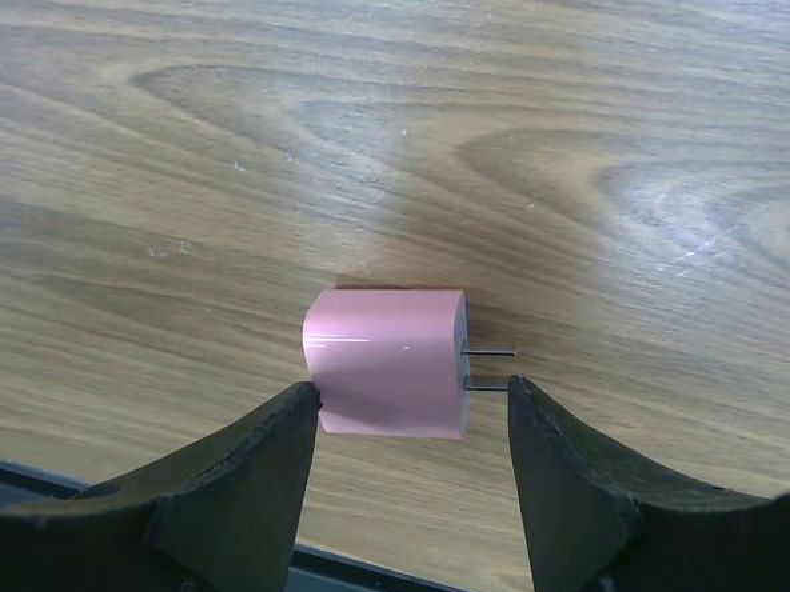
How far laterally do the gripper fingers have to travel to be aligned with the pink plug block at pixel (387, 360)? Roughly 6 millimetres to the left for the pink plug block at pixel (387, 360).
